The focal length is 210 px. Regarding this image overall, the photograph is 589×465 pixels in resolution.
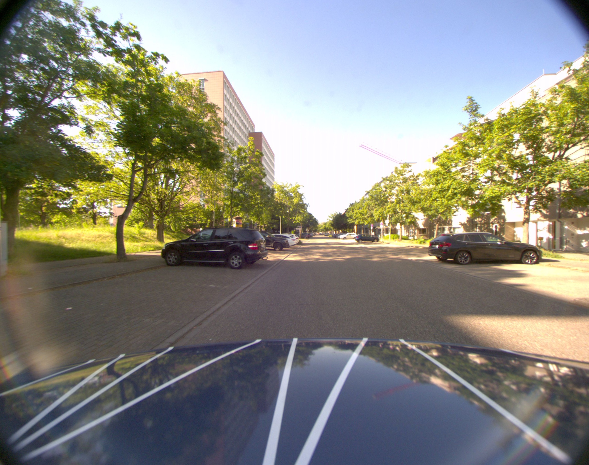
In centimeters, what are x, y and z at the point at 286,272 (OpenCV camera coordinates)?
(-41, 164, 903)

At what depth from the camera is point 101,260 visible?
10.8 meters

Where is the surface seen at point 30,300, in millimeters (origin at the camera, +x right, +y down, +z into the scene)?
(-6067, 1493, 4738)

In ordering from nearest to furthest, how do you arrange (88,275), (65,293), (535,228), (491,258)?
1. (65,293)
2. (88,275)
3. (491,258)
4. (535,228)

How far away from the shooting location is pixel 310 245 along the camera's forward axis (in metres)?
28.3

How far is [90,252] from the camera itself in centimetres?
1252

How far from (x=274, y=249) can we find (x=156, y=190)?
34.4 feet

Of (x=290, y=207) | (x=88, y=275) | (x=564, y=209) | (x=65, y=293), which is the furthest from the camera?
(x=290, y=207)

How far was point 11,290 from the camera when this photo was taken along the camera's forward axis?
5.22 m

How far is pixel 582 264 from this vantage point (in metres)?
9.38

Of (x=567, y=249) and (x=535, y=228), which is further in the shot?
(x=535, y=228)

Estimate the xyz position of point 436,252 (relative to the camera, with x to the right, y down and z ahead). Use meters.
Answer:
(7.12, 0.87, 10.45)

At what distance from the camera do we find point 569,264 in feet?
31.0

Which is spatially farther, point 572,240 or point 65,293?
point 572,240

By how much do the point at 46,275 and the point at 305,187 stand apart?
25.3 m

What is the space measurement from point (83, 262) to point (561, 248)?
3059cm

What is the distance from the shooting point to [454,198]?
15.8 metres

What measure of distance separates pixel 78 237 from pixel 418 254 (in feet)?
82.5

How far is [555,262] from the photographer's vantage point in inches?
396

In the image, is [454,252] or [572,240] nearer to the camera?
[454,252]

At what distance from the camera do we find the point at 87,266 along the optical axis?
8.94 meters

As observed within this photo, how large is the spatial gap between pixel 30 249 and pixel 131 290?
11952mm

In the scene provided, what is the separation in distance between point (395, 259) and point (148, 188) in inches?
794
